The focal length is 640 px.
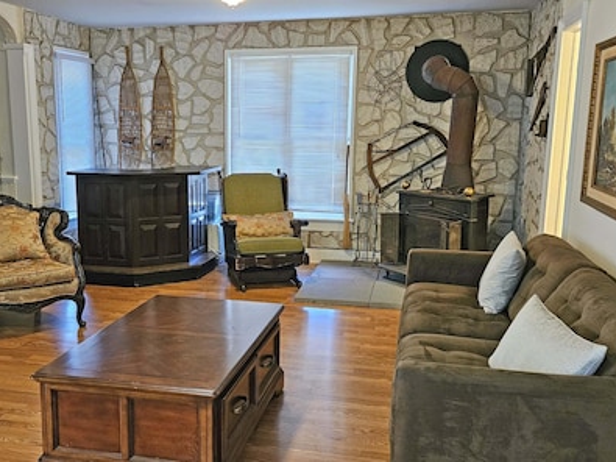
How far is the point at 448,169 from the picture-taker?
5484 millimetres

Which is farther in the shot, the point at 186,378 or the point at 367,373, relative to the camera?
the point at 367,373

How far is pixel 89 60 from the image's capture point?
20.4ft

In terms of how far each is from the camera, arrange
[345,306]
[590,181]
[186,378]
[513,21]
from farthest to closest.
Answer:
[513,21]
[345,306]
[590,181]
[186,378]

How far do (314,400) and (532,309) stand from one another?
122 centimetres

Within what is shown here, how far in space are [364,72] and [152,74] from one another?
2.06 m

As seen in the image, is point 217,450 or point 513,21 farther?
point 513,21

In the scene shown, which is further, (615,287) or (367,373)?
(367,373)

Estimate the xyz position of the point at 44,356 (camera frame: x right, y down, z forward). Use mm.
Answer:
(-1526, 728, 3606)

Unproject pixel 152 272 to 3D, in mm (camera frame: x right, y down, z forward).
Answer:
(-1302, 345, 5278)

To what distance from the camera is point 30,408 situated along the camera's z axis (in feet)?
9.62

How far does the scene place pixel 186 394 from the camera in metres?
2.18

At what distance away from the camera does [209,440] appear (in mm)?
2229

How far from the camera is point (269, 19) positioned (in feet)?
19.2

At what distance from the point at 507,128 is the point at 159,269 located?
3.26 meters

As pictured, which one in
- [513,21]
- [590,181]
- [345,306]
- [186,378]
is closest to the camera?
[186,378]

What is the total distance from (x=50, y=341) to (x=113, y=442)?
5.97 feet

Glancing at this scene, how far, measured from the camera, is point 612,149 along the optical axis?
2.97 metres

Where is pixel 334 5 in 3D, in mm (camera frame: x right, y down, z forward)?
(206, -1803, 5196)

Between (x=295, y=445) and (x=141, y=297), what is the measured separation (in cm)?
259

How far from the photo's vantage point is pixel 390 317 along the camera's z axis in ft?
14.8

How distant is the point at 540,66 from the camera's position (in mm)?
4981

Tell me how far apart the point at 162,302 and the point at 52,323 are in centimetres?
139
